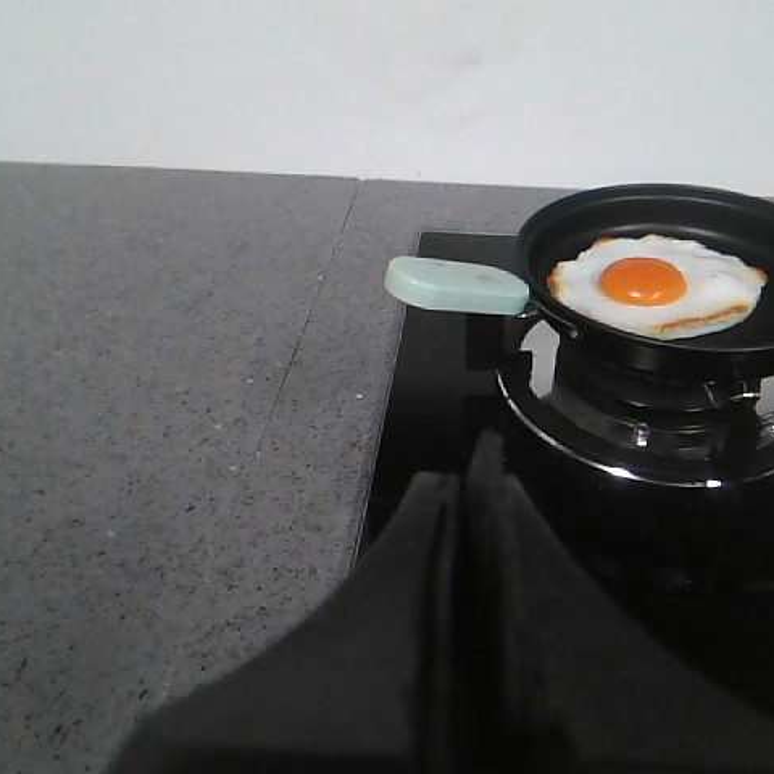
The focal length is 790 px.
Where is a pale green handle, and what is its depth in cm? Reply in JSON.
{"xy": [428, 282], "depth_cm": 31.1}
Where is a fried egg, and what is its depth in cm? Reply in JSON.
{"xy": [653, 286], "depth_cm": 38.8}
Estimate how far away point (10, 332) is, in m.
0.470
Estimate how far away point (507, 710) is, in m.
0.075
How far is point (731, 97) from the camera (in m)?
0.625
